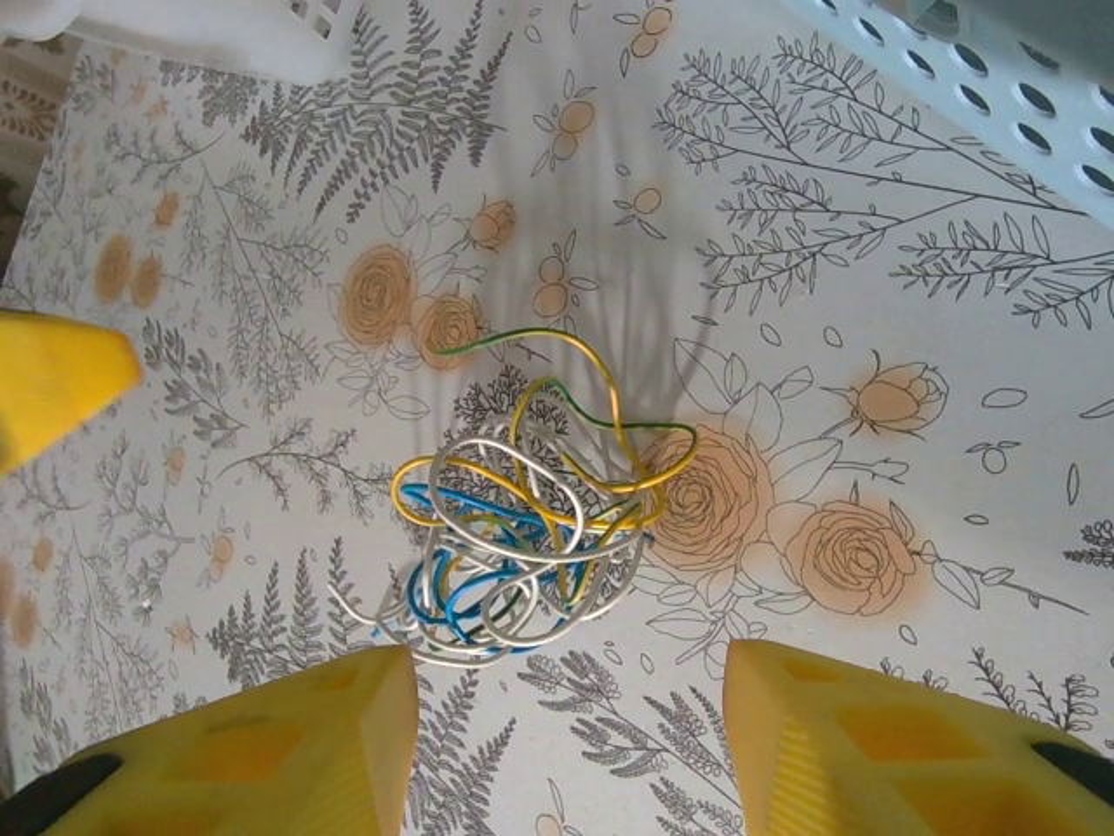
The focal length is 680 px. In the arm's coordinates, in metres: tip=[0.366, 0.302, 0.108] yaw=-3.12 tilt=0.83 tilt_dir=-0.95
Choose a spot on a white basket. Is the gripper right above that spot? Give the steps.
White basket: pixel (1034, 108)
Spot straight below the gripper: (758, 624)
Error right in the picture ~ 0.069 m
Error up in the picture ~ 0.096 m
Picture right, in the arm's axes = (cos(yaw), sin(yaw)) = (cos(-3.12), sin(-3.12)) = (-1.000, -0.022)
Picture up, in the arm's axes = (-sin(yaw), cos(yaw)) = (0.022, -1.000)
Move = error right * picture right + error up * picture up = 0.069 * (-1.000, -0.022) + 0.096 * (0.022, -1.000) = (-0.067, -0.098) m
New position = tip + move = (0.366, 0.302) + (-0.067, -0.098) = (0.299, 0.204) m
Distance to move = sqrt((-0.067)**2 + (-0.098)**2) = 0.119 m
Lined up (within 0.02 m)? 0.119 >= 0.02, so no
